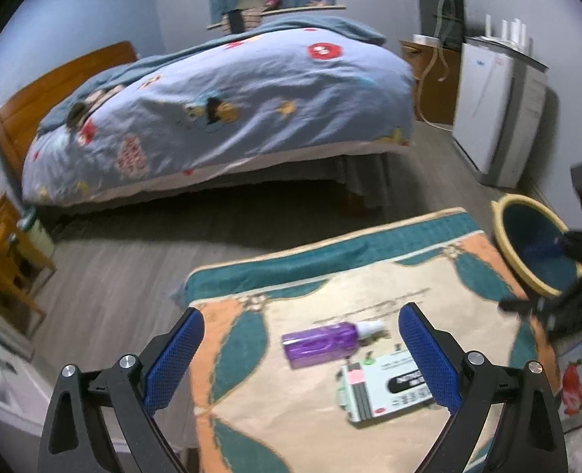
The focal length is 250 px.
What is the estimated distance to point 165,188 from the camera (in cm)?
69.4

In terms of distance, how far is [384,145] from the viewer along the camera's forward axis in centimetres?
46.3

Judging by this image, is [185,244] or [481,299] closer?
[481,299]

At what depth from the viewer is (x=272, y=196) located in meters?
0.880

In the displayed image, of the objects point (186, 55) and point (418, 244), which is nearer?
point (418, 244)

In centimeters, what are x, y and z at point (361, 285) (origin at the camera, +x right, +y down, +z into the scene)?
(10.0, 7.0, 33.6)

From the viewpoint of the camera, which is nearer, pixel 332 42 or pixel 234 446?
pixel 234 446

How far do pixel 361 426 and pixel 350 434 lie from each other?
1.6 cm

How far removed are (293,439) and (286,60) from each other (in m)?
0.682

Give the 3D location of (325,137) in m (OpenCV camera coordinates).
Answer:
(0.072, -0.213, 0.495)

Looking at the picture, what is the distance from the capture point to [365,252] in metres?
0.370

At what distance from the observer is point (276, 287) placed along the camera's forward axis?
351mm

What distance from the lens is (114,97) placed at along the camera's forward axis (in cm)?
66.7

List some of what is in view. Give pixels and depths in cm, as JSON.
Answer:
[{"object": "purple bottle", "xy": [321, 340], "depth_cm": 26.7}, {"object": "rug", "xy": [302, 415], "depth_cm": 22.8}]

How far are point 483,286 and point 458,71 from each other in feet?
4.422

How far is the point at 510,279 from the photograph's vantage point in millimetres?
278

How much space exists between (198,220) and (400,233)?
2.295 ft

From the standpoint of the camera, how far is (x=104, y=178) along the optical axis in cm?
70.1
